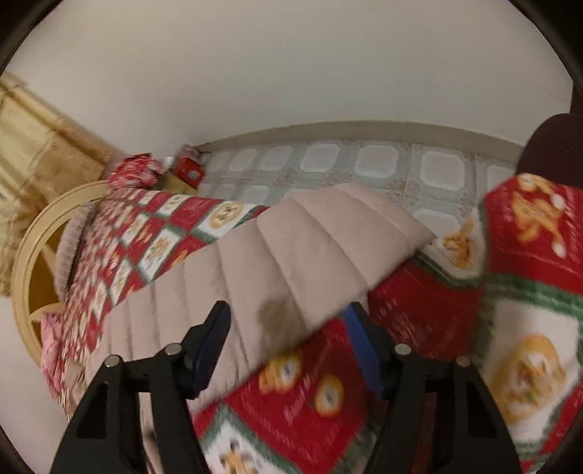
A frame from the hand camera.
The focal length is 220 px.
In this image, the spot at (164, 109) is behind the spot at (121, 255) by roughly 753 millimeters.
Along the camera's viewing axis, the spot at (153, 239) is 290 millimeters out.
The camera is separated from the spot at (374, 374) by 71 millimeters.
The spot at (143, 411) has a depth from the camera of 135 millimeters.
